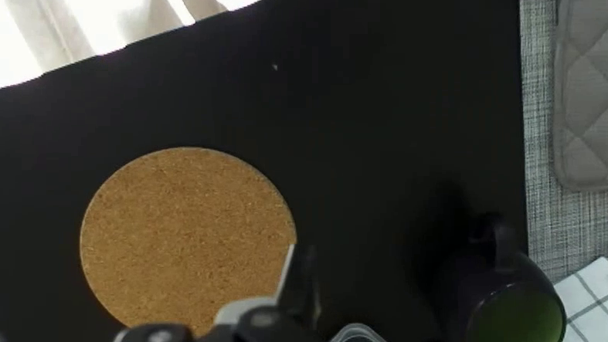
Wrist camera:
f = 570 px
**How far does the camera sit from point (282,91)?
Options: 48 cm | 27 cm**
48 cm

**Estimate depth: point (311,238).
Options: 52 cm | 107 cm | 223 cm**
52 cm

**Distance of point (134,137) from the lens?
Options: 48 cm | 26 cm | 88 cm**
48 cm

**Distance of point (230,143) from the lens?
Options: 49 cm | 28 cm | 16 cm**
49 cm

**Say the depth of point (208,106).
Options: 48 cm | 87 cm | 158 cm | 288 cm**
48 cm

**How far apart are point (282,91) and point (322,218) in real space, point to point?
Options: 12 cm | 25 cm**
12 cm

